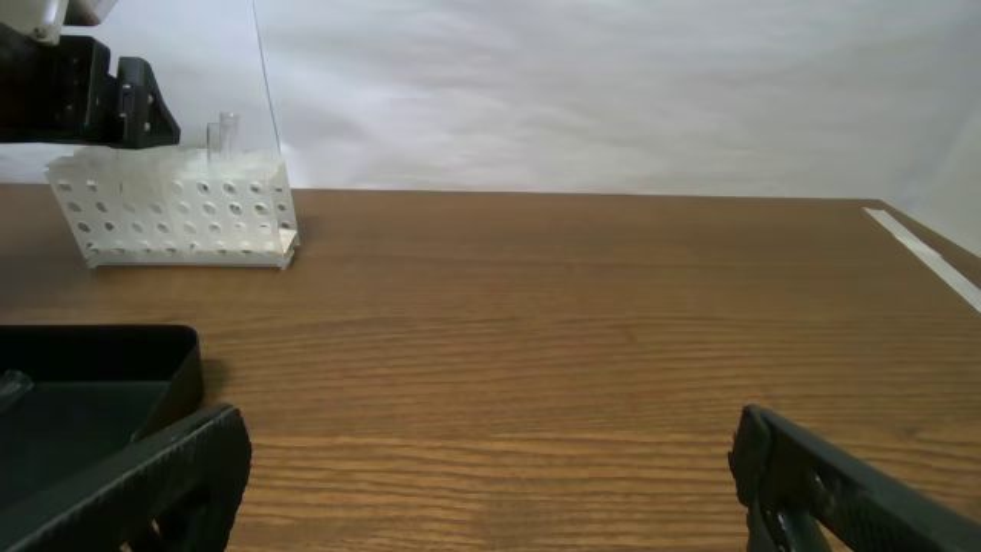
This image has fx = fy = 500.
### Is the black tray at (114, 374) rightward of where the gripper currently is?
no

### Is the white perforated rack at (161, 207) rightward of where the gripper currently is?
no

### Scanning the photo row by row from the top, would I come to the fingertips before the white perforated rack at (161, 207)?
no

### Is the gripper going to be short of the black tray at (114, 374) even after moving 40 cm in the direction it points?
no

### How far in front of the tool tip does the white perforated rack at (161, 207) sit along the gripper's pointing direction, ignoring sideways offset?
about 32.9 cm

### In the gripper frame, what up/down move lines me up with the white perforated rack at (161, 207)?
7.4 cm down

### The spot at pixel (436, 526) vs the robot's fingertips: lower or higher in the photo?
lower

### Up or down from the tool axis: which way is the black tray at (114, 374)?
down

